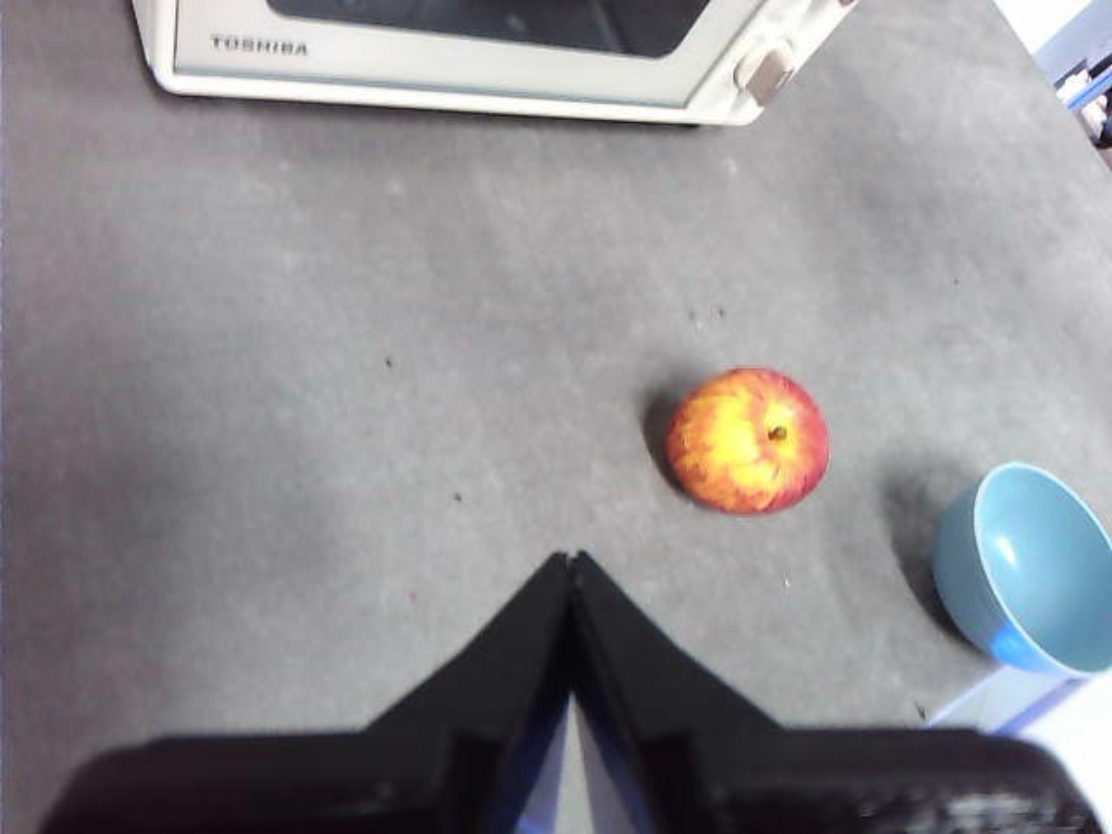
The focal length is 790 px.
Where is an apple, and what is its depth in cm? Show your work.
Location: (747, 433)
Edges: (677, 479), (817, 409)
Apparent size = √((817 − 677)² + (479 − 409)²) = 157 px
True size ≈ 7.9 cm
Distance from the camera = focal length × true size ÷ apparent size = 790 × 7.9 ÷ 157 = 39.8 cm
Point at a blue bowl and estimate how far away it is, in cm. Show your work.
Location: (1020, 548)
Edges: (1022, 464), (1022, 668)
Apparent size = 668 − 464 = 204 px
True size ≈ 11.8 cm
Distance from the camera = focal length × true size ÷ apparent size = 790 × 11.8 ÷ 204 = 45.7 cm
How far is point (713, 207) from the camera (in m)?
0.522
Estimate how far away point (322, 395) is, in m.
0.350
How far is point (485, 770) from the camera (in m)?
0.068
